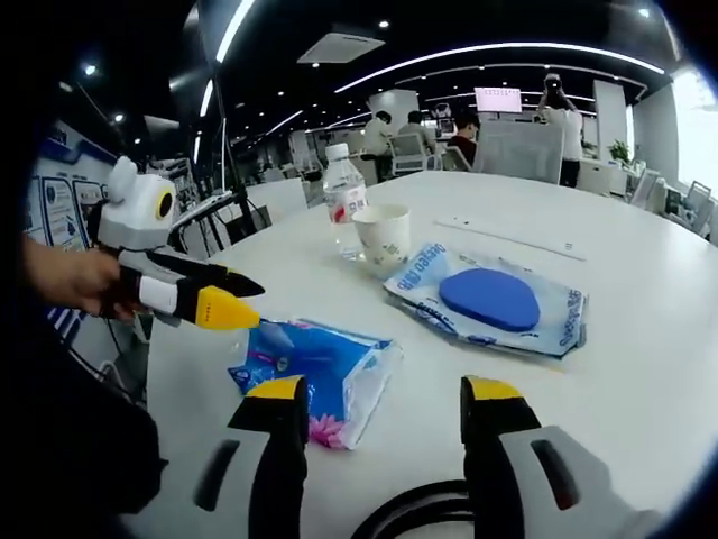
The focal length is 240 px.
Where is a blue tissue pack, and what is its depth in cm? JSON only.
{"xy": [344, 365], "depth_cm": 15.3}
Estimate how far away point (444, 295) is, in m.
0.24
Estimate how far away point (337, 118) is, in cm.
494.1
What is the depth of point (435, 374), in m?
0.18
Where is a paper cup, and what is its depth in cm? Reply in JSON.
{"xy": [383, 225], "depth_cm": 27.1}
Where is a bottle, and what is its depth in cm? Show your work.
Position in the image: (344, 190)
Endpoints: (325, 203), (366, 200)
Apparent span = √((366 - 325)² + (203 - 200)²) = 41 px
Actual span ≈ 6.0 cm
Depth = focal length × actual span / apparent span = 240 × 6.0 / 41 = 35.1 cm
